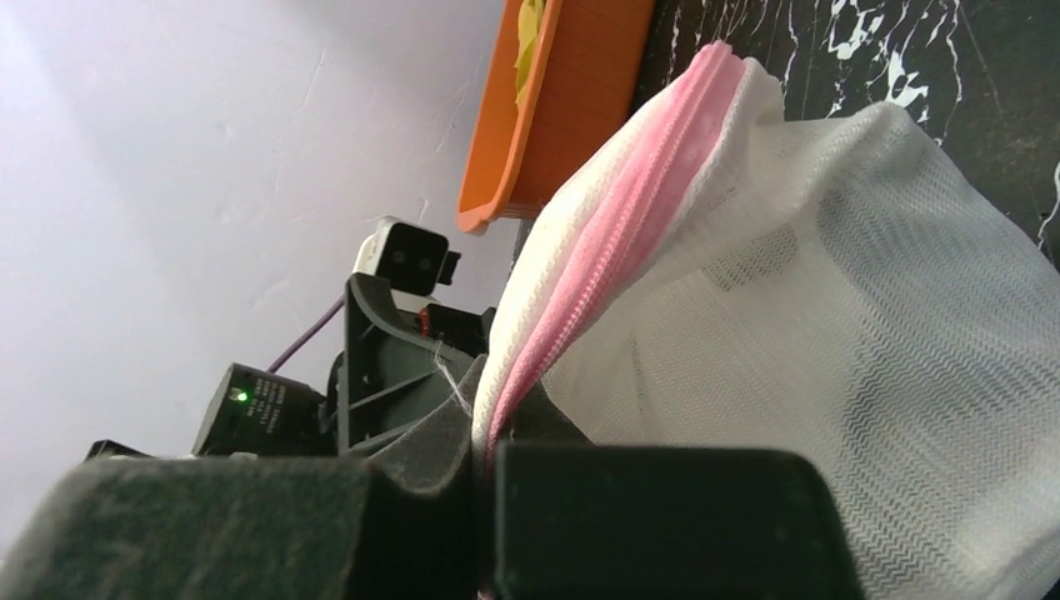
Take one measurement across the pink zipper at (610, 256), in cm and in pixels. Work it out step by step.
Real size ≈ 1.2 cm
Endpoints: (579, 238), (635, 271)
Size in the image = √((635 − 579)² + (271 − 238)²) = 65 px
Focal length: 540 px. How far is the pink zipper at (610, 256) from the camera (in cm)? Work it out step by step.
Distance from the camera = focal length × real size / size in the image = 540 × 1.2 / 65 = 10.0 cm
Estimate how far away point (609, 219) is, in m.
0.099
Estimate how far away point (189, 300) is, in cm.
70.8
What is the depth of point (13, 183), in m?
0.649
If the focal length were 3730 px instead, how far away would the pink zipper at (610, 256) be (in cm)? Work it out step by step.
Distance from the camera = focal length × real size / size in the image = 3730 × 1.2 / 65 = 68.9 cm
